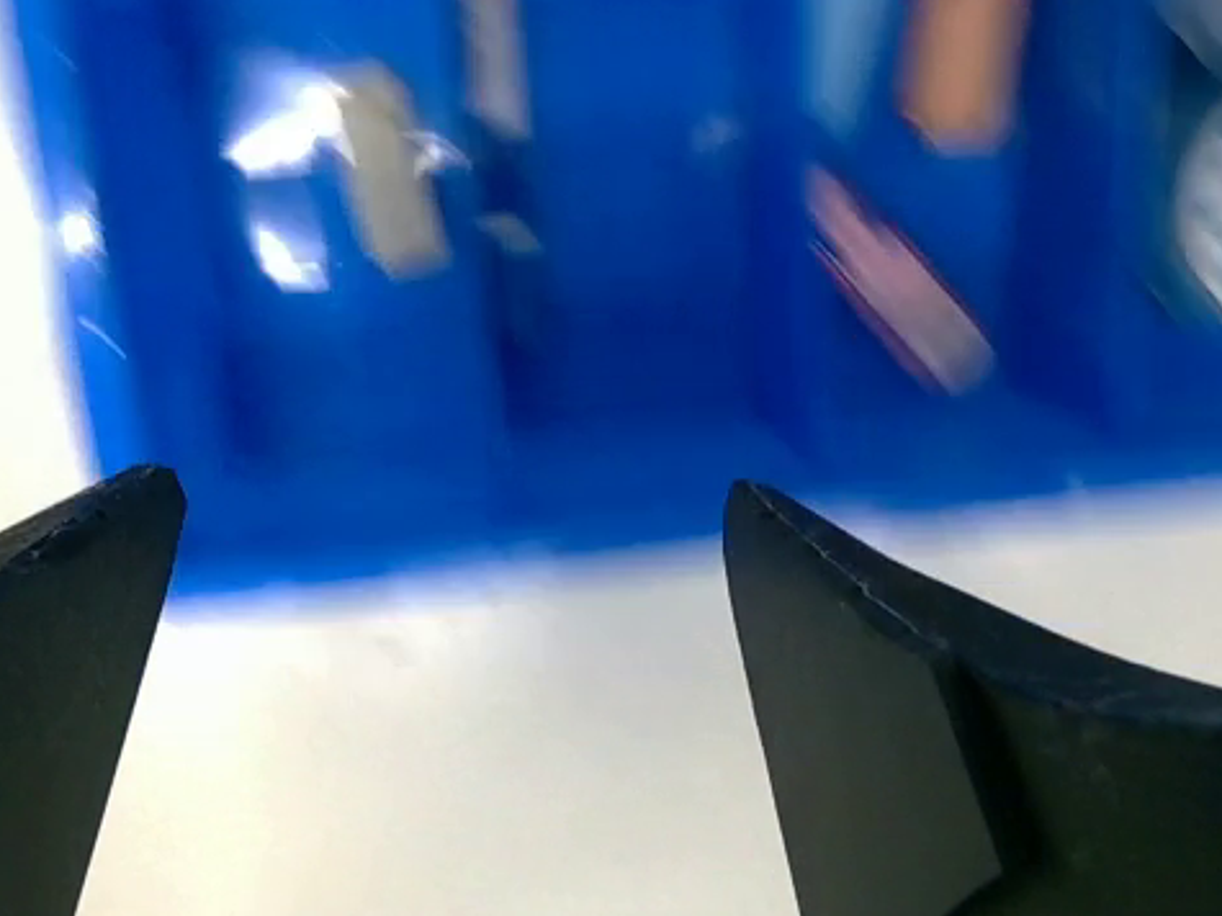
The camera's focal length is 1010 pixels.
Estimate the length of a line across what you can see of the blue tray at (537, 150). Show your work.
Real size ≈ 26.3 cm
Edge pixels: (44, 175), (1157, 119)
Size in the image = √((1157 - 44)² + (175 - 119)²) = 1114 px
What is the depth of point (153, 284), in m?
0.250
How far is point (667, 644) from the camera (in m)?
0.338
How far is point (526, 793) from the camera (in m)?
0.350
